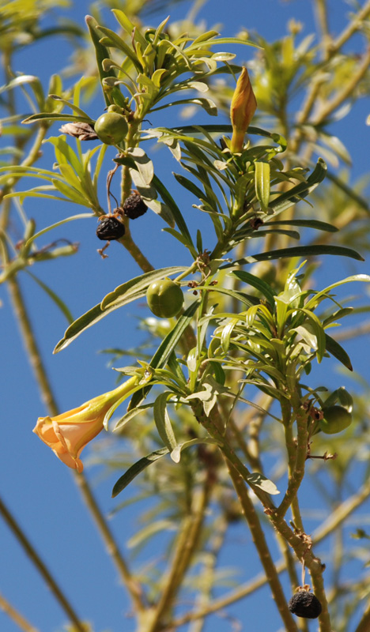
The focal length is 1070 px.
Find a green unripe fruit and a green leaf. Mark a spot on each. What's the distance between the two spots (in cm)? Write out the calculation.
Green unripe fruit: at (164, 298), depth ~ 75.5 cm
Green leaf: at (297, 253), depth ~ 79.2 cm
Gap in the image plane ~ 10.3 cm
Depth gap = 79.2 - 75.5 = 3.7 cm
Straight-line distance = sqrt(gap in the image plane**2 + depth gap**2) = sqrt(10.3**2 + 3.7**2) = 10.9 cm
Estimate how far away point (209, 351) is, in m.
0.754
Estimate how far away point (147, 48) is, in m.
0.791
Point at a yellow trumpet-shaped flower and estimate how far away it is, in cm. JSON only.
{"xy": [79, 425], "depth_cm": 76.3}
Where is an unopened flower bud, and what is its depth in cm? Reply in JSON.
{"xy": [242, 110], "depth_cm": 78.5}
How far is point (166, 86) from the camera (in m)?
0.821
